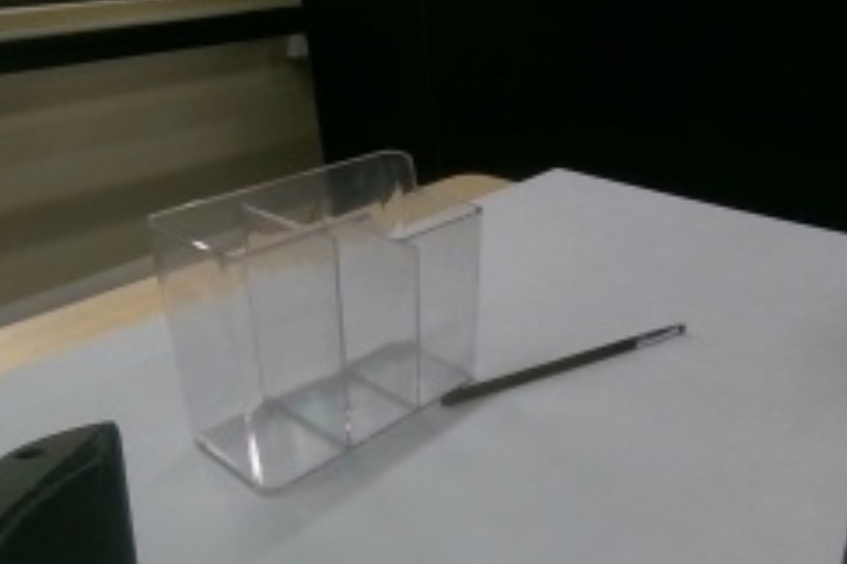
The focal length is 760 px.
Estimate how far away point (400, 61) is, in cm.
131.4
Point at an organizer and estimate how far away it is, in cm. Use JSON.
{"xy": [316, 267], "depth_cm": 26.8}
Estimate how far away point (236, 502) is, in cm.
29.4
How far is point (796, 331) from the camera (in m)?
0.41
